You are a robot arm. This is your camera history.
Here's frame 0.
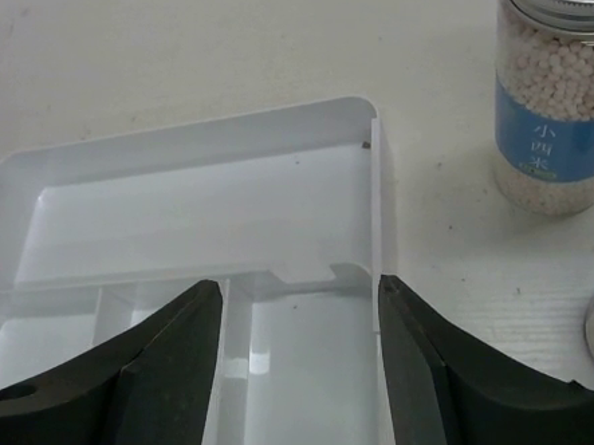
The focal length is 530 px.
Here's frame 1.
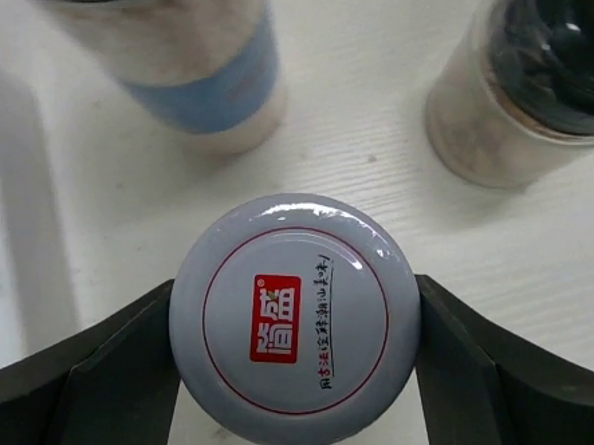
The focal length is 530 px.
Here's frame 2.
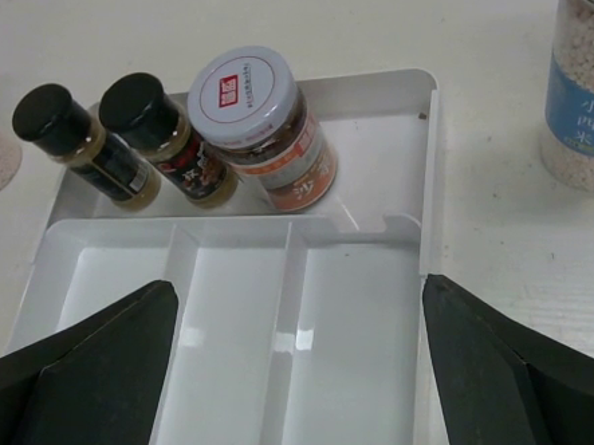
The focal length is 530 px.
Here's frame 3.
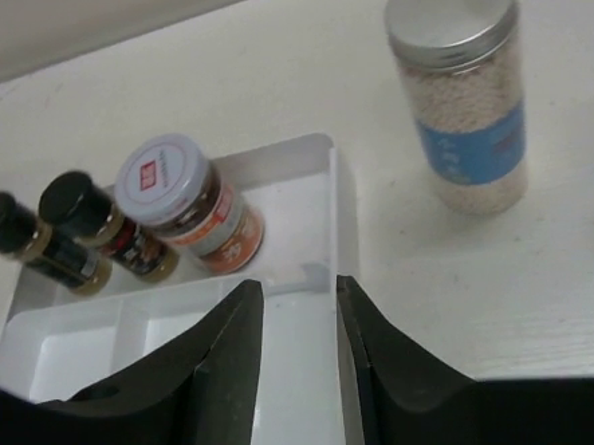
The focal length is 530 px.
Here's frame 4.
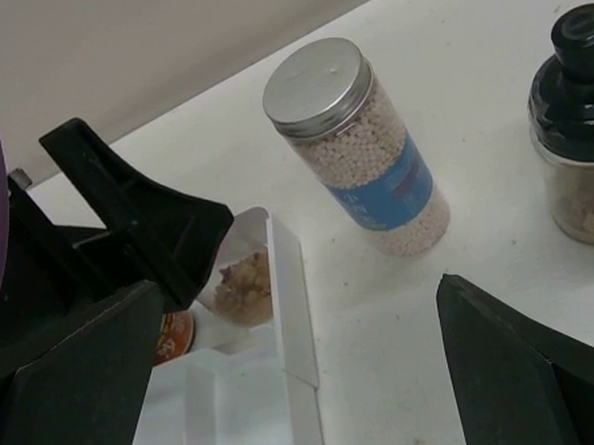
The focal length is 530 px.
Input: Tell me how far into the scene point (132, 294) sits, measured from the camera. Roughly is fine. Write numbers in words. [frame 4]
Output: One hundred thirty-one millimetres
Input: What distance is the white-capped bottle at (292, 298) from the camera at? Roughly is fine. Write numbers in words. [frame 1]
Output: One hundred twenty-three millimetres
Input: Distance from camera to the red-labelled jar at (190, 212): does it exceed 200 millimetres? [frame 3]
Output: Yes
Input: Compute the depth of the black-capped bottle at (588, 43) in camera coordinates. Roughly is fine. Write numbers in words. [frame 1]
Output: One hundred twenty-eight millimetres
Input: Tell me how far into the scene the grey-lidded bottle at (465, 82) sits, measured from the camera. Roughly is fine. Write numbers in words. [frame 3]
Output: Two hundred thirty-five millimetres
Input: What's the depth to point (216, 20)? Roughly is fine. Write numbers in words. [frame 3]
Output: Five hundred sixty-three millimetres
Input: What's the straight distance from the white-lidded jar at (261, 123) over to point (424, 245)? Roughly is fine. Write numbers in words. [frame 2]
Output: One hundred five millimetres
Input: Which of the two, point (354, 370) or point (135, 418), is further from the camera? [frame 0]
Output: Point (354, 370)
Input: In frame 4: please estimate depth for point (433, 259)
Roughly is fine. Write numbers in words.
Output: Three hundred forty-nine millimetres
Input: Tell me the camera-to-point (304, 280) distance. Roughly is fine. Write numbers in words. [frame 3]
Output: Three hundred forty-seven millimetres
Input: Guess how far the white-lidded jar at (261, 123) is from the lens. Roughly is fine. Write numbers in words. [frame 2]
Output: Two hundred seventy-four millimetres
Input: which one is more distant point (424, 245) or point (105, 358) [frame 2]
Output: Point (424, 245)
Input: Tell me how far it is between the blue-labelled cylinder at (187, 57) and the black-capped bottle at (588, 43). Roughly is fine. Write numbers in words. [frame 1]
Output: One hundred three millimetres
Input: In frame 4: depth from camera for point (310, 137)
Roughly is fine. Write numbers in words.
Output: Two hundred sixty-four millimetres
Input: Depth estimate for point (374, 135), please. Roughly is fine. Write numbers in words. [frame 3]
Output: Four hundred three millimetres
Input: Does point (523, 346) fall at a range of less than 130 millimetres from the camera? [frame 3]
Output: No
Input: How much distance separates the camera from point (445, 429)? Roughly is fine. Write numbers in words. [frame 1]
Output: One hundred seven millimetres
